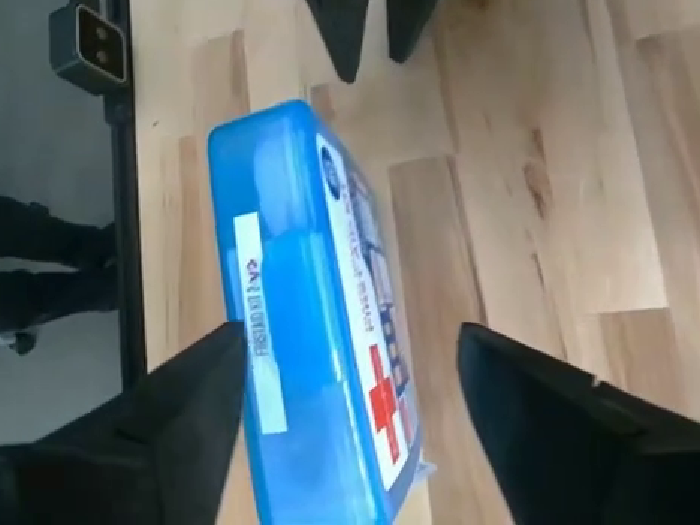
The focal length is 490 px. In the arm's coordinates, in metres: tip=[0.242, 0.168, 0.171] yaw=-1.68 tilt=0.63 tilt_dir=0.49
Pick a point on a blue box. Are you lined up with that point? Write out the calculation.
Blue box: pixel (319, 331)
Spot straight below the gripper: (452, 333)
Gap right in the picture: about -0.027 m
Gap up in the picture: about 0.002 m
Picture right, in the arm's axes = (cos(yaw), sin(yaw)) = (cos(-1.68), sin(-1.68)) = (-0.109, -0.994)
Picture up, in the arm's axes = (-sin(yaw), cos(yaw)) = (0.994, -0.109)
Move = gap right * picture right + gap up * picture up = -0.027 * (-0.109, -0.994) + 0.002 * (0.994, -0.109) = (0.005, 0.027) m
Goal = tip + move = (0.242, 0.168) + (0.005, 0.027) = (0.247, 0.195) m
Distance to move = sqrt(0.005^2 + 0.027^2) = 0.027 m
Lined up (within 0.02 m)? 0.027 >= 0.02, so no
